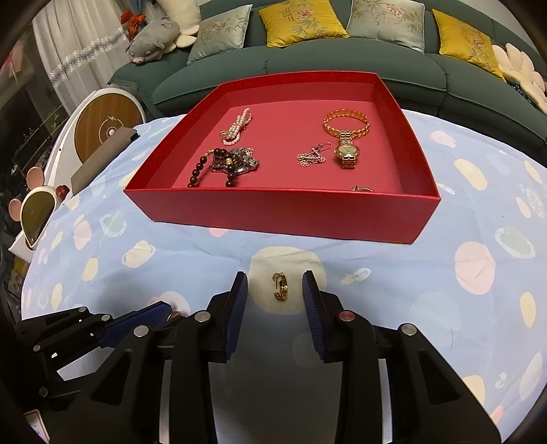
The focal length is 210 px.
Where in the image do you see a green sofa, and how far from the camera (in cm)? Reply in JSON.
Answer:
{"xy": [308, 61], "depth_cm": 60.7}

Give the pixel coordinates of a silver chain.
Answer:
[313, 155]

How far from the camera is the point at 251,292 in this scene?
135 millimetres

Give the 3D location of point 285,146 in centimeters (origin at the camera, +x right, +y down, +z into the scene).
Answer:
(1.3, -8.2, 21.9)

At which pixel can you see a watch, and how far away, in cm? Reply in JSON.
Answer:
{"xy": [347, 137], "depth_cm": 19.1}

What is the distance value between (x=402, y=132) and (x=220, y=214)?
168mm

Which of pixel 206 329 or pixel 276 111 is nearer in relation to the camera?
pixel 206 329

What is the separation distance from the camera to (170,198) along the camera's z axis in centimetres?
14.7

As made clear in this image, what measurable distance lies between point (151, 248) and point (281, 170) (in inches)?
5.76

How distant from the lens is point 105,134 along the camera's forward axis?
0.752 m

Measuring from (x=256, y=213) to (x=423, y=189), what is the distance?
0.369ft

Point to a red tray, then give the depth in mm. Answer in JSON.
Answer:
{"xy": [274, 212], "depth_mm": 133}

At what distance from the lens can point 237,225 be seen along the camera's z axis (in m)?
0.159

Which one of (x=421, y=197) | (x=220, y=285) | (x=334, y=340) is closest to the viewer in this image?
(x=334, y=340)

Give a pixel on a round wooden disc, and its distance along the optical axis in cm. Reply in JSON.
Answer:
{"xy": [106, 126], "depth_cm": 74.2}

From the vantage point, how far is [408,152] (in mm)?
135

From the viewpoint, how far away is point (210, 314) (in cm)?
7.8

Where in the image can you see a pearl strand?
(238, 125)

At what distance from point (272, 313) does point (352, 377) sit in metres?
0.082

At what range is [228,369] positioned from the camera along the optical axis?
10.5 centimetres

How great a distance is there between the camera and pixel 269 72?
678 mm

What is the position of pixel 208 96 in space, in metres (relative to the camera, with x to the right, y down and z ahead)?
(-0.094, -0.181, 0.256)

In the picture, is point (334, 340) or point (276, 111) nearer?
point (334, 340)
